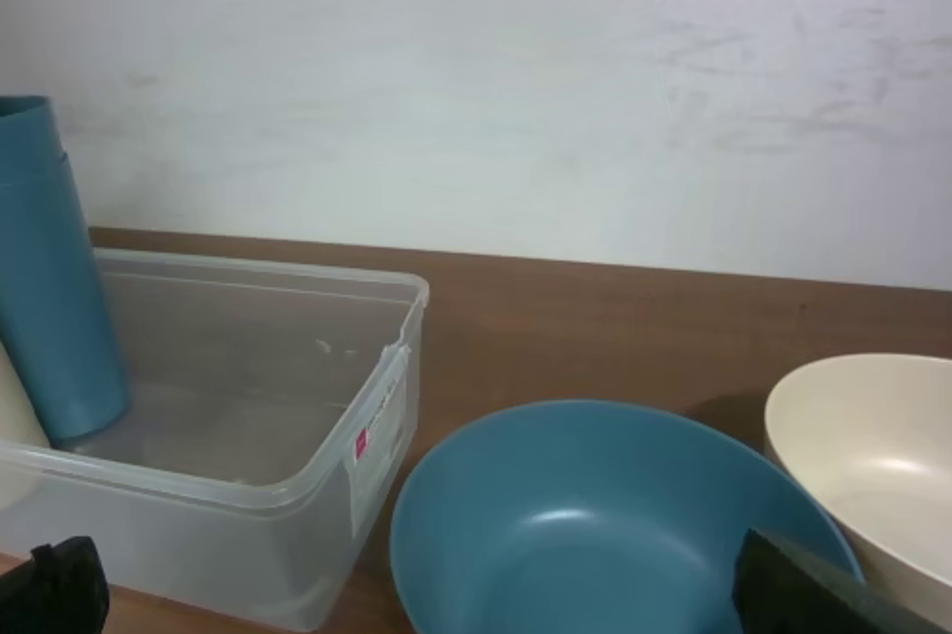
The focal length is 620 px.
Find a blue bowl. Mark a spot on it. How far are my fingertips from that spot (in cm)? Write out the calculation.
Where the fingertips would meet: at (403, 570), depth ≈ 9.5 cm
Blue bowl: at (577, 510), depth ≈ 31.2 cm
Forward = object depth - fingertip depth = 31.2 - 9.5 = 21.7 cm
Right of the fingertips ≈ 8.7 cm
Down from the fingertips ≈ 5.0 cm
Straight-line distance = √(forward² + right² + down²) = √(21.7² + 8.7² + 5.0²) = 23.9 cm
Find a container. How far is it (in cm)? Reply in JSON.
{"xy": [225, 491], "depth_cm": 22.5}
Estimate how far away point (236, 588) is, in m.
0.266
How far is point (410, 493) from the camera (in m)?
0.263
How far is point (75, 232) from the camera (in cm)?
35.9
